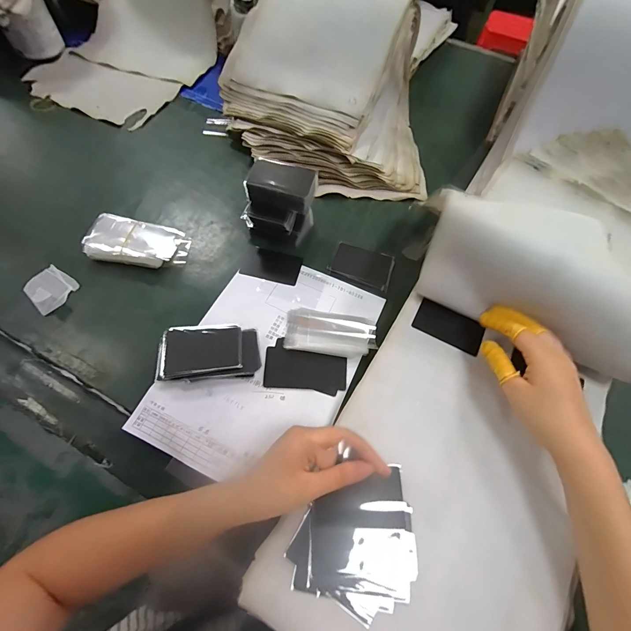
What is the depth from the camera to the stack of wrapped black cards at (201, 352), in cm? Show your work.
Edge pixels: (158, 355), (259, 351)
Real size parallel to the image plane ≈ 12.5 cm
Size in pixels = √((259 − 158)² + (355 − 351)²) = 101 px
Focal length ≈ 330 px
Depth = focal length × real size / size in pixels = 330 × 12.5 / 101 = 40.8 cm
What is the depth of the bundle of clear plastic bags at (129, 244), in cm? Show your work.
Edge pixels: (83, 237), (186, 260)
Real size parallel to the image plane ≈ 15.1 cm
Size in pixels = √((186 − 83)² + (260 − 237)²) = 106 px
Depth = focal length × real size / size in pixels = 330 × 15.1 / 106 = 47.0 cm
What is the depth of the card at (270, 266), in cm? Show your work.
Edge pixels: (244, 258), (300, 272)
Real size parallel to the image plane ≈ 8.5 cm
Size in pixels = √((300 − 244)² + (272 − 258)²) = 58 px
Depth = focal length × real size / size in pixels = 330 × 8.5 / 58 = 48.4 cm
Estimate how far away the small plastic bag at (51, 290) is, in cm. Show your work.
Edge pixels: (36, 309), (74, 279)
Real size parallel to the image plane ≈ 6.3 cm
Size in pixels = √((74 − 36)² + (309 − 279)²) = 48 px
Depth = focal length × real size / size in pixels = 330 × 6.3 / 48 = 43.3 cm
